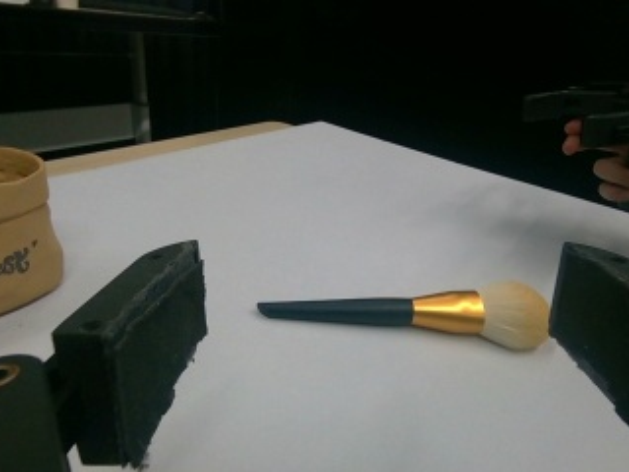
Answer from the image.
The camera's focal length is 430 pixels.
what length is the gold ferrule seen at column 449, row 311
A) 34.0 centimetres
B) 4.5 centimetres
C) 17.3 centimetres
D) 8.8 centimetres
B
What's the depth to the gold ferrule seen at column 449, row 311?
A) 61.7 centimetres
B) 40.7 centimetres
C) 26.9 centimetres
C
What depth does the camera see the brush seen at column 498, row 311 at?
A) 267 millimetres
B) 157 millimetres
A
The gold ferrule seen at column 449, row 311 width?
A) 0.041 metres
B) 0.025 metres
B
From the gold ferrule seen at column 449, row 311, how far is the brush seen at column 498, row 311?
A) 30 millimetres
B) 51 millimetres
A
